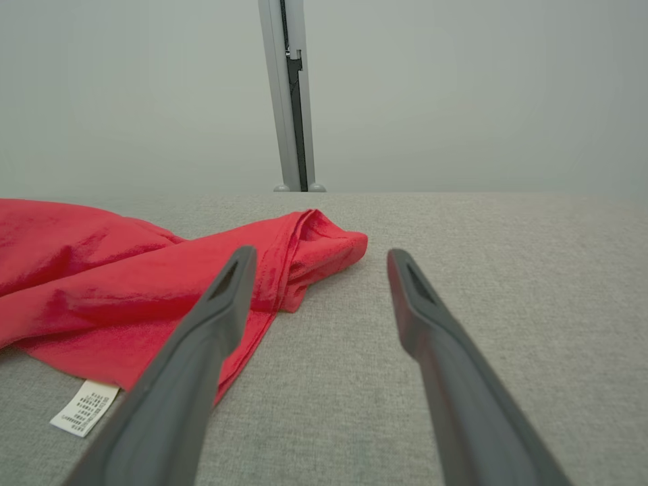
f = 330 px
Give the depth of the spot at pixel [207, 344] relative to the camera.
roughly 2.9 inches
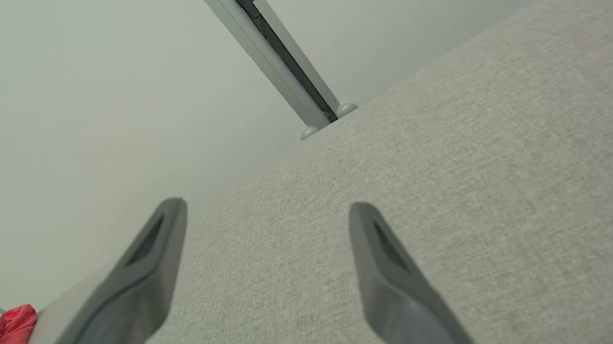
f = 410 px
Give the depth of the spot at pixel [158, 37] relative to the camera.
roughly 25.7 inches
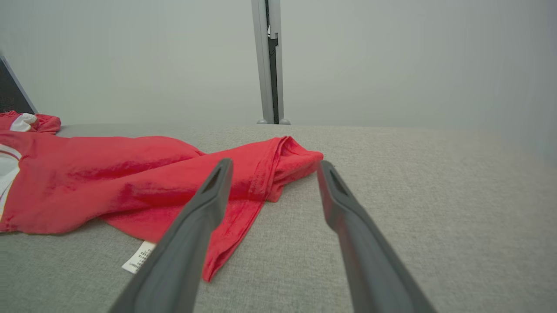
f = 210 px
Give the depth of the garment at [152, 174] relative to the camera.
roughly 8.6 inches
